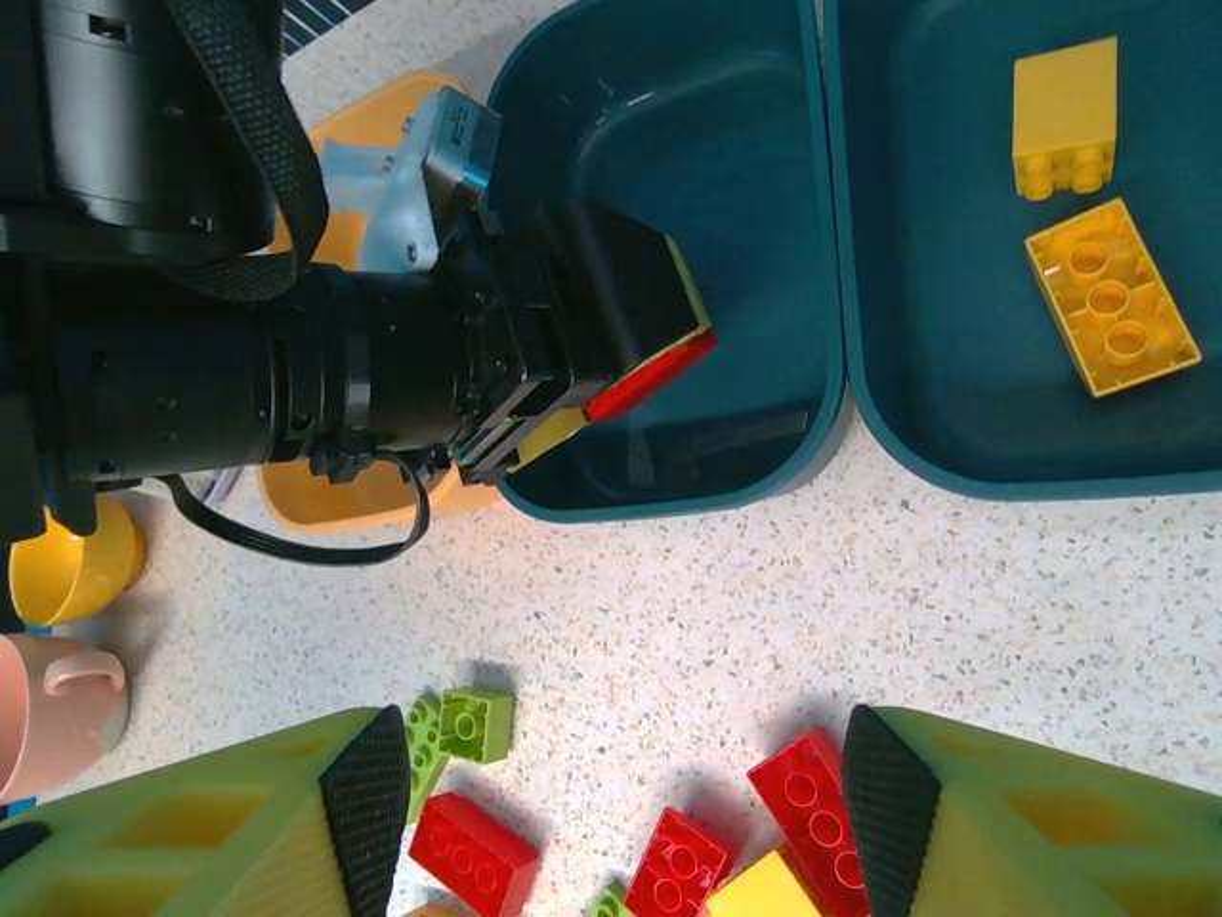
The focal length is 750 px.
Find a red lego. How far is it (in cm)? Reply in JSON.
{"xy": [472, 854], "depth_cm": 36.2}
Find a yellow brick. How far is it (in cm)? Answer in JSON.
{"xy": [1121, 325], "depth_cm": 25.3}
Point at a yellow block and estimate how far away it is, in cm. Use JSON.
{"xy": [1062, 86], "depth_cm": 26.5}
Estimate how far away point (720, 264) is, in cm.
36.1
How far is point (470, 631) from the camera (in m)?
0.409
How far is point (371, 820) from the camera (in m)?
0.081
